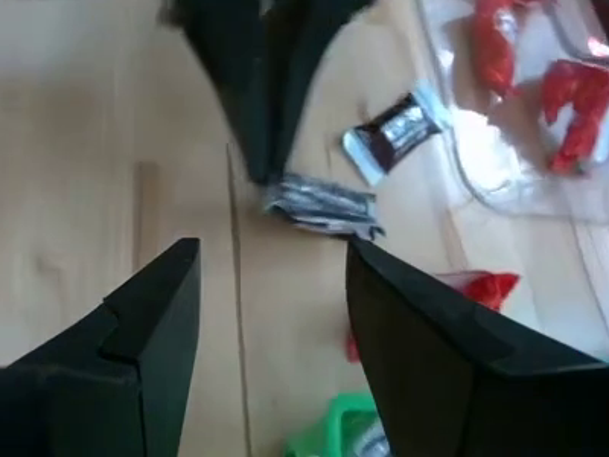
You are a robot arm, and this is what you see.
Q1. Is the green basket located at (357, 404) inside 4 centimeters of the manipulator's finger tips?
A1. no

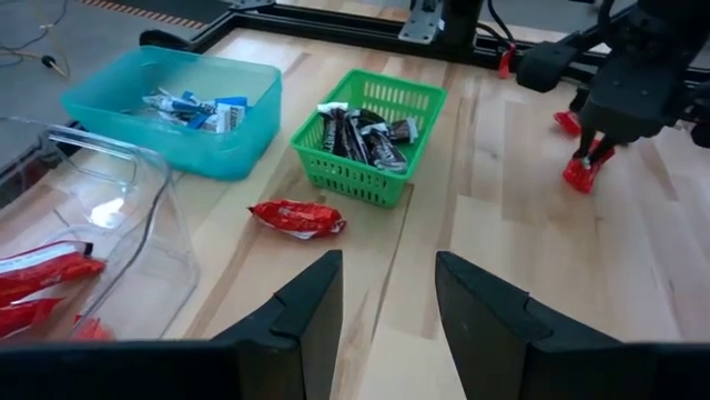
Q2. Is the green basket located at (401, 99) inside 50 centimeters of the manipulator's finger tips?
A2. yes

